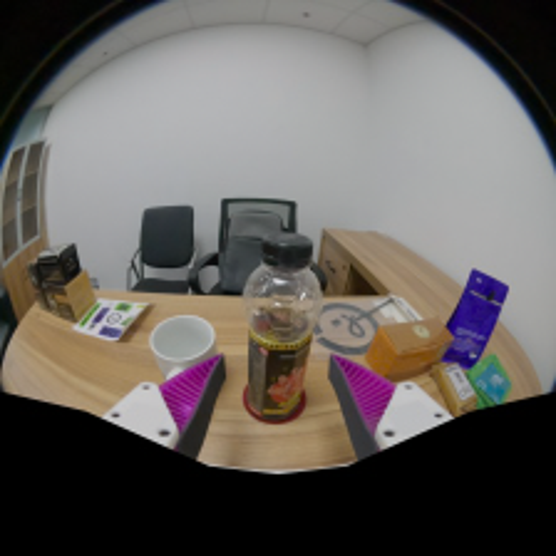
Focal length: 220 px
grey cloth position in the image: Not visible.
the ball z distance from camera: Not in frame.
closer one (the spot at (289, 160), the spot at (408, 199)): The spot at (408, 199).
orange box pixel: (415, 346)
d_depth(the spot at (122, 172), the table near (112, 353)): 88.9 cm.
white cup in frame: Yes.
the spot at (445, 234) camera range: 81.1 cm.
